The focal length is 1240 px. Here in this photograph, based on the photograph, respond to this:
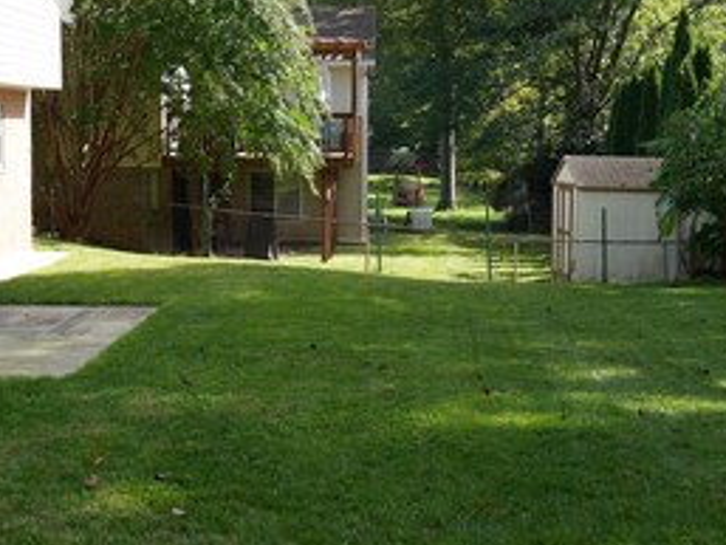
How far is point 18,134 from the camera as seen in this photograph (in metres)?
19.7

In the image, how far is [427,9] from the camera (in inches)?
1630

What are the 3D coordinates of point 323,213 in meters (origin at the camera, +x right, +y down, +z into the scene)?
(-0.89, -1.36, 28.71)

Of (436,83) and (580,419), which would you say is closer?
(580,419)

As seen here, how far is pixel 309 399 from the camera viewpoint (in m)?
9.25

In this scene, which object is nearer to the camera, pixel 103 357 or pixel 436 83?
pixel 103 357

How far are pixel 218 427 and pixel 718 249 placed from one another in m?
15.6

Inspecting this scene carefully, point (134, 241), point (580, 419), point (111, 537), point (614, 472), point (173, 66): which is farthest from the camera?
point (134, 241)

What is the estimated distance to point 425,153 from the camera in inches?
2495

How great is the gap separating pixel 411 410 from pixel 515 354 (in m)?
2.98

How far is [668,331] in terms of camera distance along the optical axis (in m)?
13.8

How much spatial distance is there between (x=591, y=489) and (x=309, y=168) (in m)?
17.7

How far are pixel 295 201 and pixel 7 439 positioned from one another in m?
24.6

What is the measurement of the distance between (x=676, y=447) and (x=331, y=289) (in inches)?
313

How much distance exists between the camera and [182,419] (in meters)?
8.51

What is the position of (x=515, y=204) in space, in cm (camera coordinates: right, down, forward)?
(489, -216, 3948)

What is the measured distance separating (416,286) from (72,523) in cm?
1134

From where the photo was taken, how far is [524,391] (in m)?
10.0

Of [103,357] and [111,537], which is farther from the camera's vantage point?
[103,357]

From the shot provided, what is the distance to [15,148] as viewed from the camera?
1948cm

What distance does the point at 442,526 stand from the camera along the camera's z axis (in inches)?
259

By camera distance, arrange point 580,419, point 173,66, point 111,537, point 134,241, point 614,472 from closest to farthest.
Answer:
point 111,537
point 614,472
point 580,419
point 173,66
point 134,241

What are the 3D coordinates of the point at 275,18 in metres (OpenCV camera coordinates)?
(-1.60, -4.70, 23.26)
